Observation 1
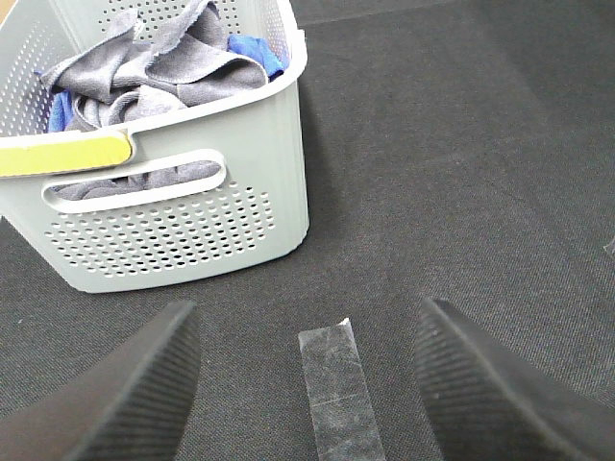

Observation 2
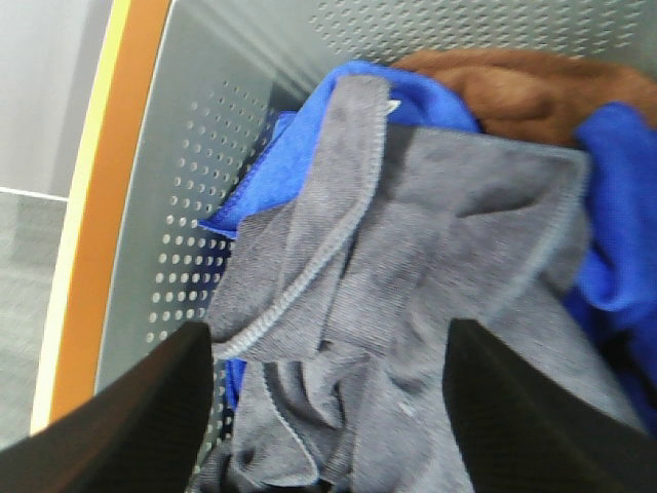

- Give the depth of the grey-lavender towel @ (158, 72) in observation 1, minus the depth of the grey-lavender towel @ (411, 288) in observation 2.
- 9.0 inches
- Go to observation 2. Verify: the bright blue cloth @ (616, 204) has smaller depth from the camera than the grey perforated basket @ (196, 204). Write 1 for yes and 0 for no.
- 1
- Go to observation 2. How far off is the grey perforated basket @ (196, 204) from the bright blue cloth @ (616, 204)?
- 8.2 inches
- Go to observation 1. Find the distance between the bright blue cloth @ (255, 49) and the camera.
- 20.6 inches
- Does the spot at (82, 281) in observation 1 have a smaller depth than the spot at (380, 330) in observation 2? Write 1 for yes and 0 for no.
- 0
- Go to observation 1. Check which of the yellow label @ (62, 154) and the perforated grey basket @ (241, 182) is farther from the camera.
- The perforated grey basket
